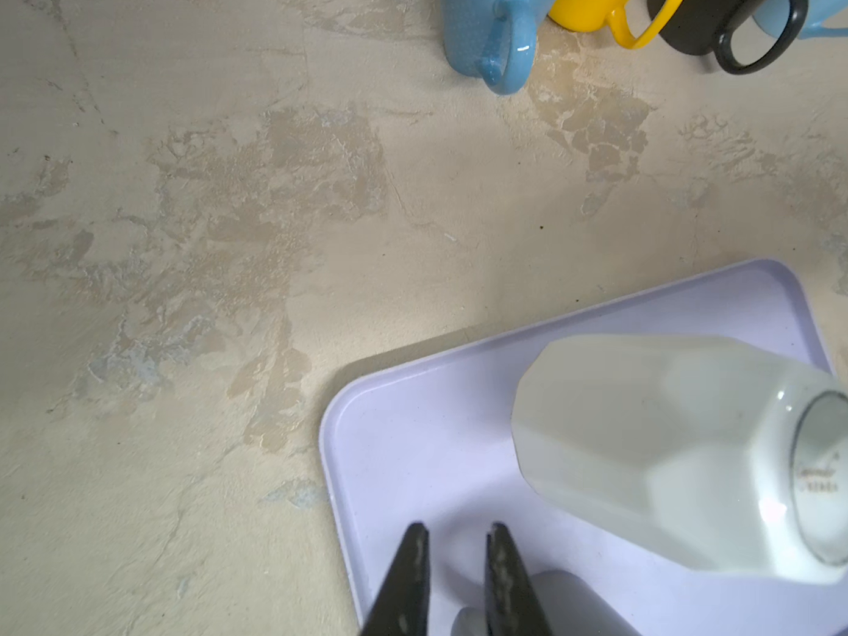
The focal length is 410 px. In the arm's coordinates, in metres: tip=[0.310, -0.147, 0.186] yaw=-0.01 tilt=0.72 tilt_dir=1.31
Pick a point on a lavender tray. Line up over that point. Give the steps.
Lavender tray: pixel (414, 437)
Going straight down, the gripper lands at: (410, 465)
Offset right in the picture ≈ 0.002 m
Offset up in the picture ≈ 0.015 m
Picture right, in the arm's axes = (cos(yaw), sin(yaw)) = (cos(-0.01), sin(-0.01)) = (1.000, -0.010)
Picture up, in the arm's axes = (-sin(yaw), cos(yaw)) = (0.010, 1.000)
Move = offset right * picture right + offset up * picture up = 0.002 * (1.000, -0.010) + 0.015 * (0.010, 1.000) = (0.002, 0.015) m
New position = tip + move = (0.310, -0.147) + (0.002, 0.015) = (0.312, -0.132) m
Distance to move = sqrt(0.002^2 + 0.015^2) = 0.015 m
Lined up already (within 0.02 m)? 0.015 < 0.02, so yes
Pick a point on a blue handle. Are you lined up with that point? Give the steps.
Blue handle: pixel (511, 10)
Going straight down, the gripper lands at: (410, 465)
Offset right in the picture ≈ 0.043 m
Offset up in the picture ≈ 0.228 m
Picture right, in the arm's axes = (cos(yaw), sin(yaw)) = (cos(-0.01), sin(-0.01)) = (1.000, -0.010)
Picture up, in the arm's axes = (-sin(yaw), cos(yaw)) = (0.010, 1.000)
Move = offset right * picture right + offset up * picture up = 0.043 * (1.000, -0.010) + 0.228 * (0.010, 1.000) = (0.045, 0.228) m
New position = tip + move = (0.310, -0.147) + (0.045, 0.228) = (0.355, 0.081) m
Distance to move = sqrt(0.045^2 + 0.228^2) = 0.232 m
Lined up (within 0.02 m)? 0.232 >= 0.02, so no
